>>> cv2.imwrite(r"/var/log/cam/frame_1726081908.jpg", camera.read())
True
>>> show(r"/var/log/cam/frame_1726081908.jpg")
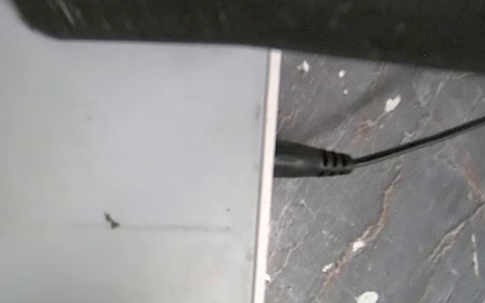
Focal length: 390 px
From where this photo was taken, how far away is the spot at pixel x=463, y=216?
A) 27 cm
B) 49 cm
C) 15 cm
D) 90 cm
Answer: C
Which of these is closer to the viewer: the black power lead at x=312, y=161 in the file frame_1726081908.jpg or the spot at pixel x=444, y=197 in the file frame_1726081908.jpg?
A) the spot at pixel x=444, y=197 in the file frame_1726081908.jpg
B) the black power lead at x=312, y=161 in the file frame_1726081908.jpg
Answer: B
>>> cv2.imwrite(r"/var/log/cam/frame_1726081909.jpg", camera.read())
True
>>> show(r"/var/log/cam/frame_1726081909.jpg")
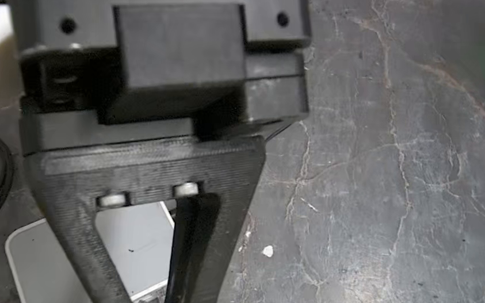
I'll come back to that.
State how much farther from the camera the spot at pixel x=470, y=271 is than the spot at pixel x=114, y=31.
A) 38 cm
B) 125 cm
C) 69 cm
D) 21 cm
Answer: D
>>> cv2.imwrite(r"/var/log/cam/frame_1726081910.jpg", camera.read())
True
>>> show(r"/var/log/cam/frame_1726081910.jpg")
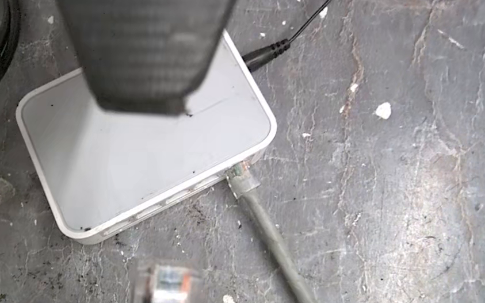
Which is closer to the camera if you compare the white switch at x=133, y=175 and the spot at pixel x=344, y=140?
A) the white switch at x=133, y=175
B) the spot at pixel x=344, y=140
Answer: A
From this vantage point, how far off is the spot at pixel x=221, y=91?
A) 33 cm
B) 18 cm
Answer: B
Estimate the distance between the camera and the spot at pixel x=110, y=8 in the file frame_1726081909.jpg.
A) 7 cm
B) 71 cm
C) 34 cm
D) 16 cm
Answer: A
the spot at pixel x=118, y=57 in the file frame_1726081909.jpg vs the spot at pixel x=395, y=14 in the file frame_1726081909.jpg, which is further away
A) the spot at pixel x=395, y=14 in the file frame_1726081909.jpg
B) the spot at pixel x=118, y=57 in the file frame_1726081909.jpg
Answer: A
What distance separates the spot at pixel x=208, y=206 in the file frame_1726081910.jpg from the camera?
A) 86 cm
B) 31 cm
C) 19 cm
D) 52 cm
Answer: C
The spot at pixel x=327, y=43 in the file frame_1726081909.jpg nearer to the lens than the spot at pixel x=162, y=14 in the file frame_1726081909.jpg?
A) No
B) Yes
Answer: A
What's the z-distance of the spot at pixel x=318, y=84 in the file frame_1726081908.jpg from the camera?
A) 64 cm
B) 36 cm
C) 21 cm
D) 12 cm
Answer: D
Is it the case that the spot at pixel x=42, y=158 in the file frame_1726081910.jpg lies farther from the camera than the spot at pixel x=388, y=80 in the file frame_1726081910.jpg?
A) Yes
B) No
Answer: B
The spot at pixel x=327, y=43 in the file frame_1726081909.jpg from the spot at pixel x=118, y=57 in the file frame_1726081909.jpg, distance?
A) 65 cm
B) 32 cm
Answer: B
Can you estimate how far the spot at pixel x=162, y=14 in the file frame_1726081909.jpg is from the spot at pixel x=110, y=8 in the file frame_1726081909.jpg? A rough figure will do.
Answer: 1 cm.
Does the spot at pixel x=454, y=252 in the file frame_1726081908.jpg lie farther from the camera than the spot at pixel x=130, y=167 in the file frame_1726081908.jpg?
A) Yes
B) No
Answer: A
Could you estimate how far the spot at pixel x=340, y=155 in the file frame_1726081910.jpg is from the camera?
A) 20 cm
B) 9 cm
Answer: A
